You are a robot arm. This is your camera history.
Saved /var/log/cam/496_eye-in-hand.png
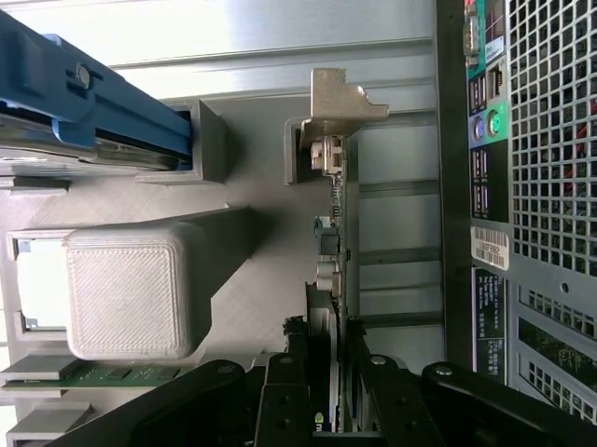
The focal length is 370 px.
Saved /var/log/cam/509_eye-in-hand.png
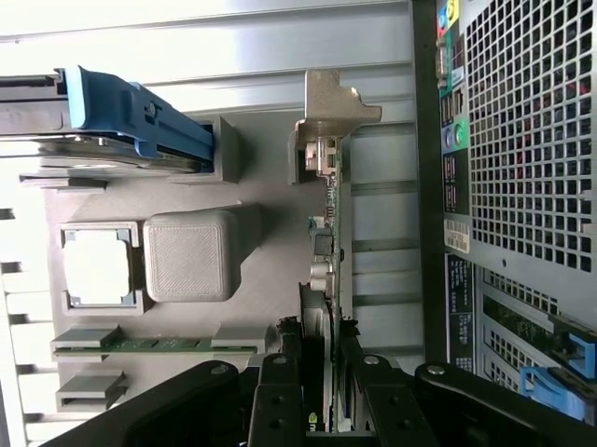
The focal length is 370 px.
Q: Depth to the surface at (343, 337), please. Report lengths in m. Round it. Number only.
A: 0.14
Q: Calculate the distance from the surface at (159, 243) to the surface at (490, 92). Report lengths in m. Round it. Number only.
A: 0.16
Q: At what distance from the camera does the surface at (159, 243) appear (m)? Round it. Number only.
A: 0.12
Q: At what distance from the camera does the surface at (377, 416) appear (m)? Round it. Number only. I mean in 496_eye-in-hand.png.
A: 0.08
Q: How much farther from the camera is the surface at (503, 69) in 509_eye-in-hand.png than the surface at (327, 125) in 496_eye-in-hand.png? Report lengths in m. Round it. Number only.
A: 0.04
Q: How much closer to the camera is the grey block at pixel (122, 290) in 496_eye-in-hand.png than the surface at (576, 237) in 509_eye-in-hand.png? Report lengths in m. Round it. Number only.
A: 0.04
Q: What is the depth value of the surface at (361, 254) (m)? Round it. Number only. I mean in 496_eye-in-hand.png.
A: 0.22
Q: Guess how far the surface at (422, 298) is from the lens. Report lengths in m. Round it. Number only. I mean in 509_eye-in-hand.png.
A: 0.25
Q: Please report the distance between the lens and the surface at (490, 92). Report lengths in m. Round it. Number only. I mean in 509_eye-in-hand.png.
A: 0.17
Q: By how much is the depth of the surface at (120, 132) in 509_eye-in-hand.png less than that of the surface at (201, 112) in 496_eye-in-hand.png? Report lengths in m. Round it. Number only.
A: 0.07
